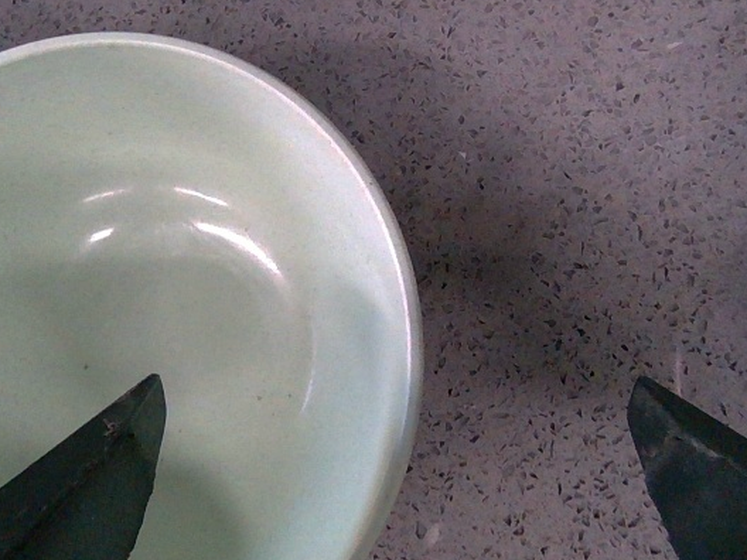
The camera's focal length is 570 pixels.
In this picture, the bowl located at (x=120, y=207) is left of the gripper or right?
left
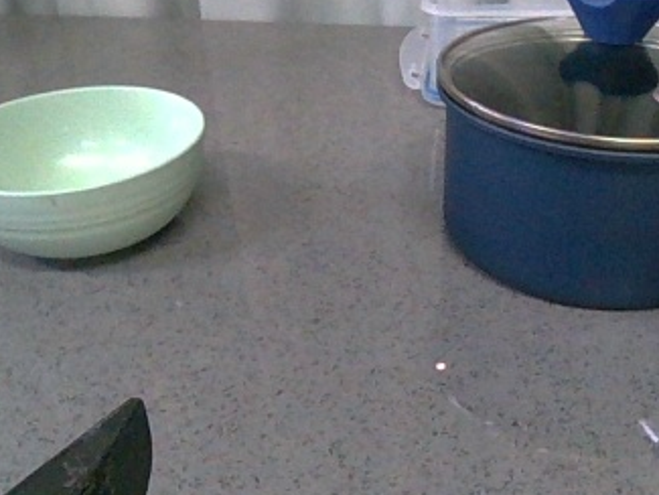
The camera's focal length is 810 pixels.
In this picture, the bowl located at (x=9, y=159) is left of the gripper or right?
left
